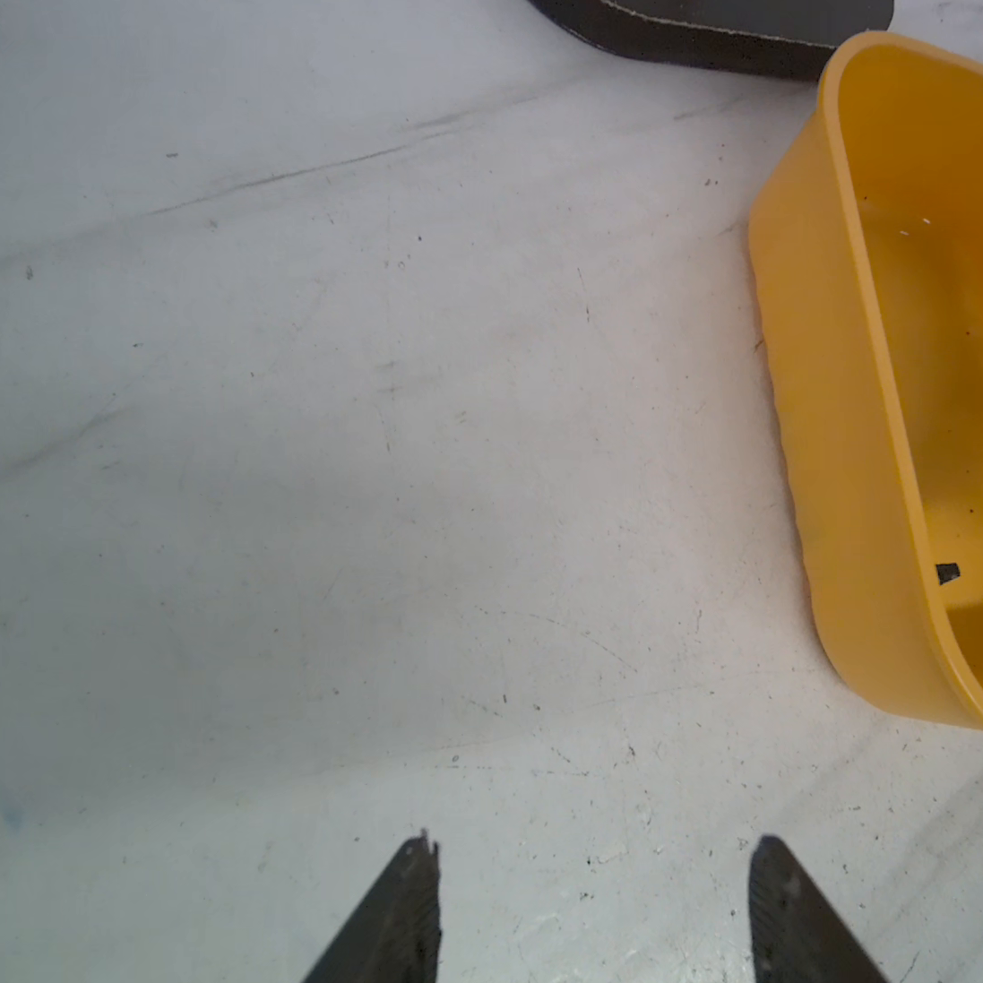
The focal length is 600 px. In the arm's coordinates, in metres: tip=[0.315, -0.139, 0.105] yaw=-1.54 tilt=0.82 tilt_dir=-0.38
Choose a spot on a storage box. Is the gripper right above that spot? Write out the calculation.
Storage box: at (797, 373)
Where the gripper would land: (453, 786)
Gap right in the image: about 0.113 m
Gap up in the image: about 0.131 m
Image right, in the arm's axes = (cos(yaw), sin(yaw)) = (cos(-1.54), sin(-1.54)) = (0.031, -1.000)
Image up, in the arm's axes = (-sin(yaw), cos(yaw)) = (1.000, 0.031)
Move = gap right * image right + gap up * image up = 0.113 * (0.031, -1.000) + 0.131 * (1.000, 0.031) = (0.135, -0.109) m
Target = tip + move = (0.315, -0.139) + (0.135, -0.109) = (0.450, -0.248) m
Distance to move = sqrt(0.135^2 + (-0.109)^2) = 0.174 m
Lined up (within 0.02 m)? 0.174 >= 0.02, so no
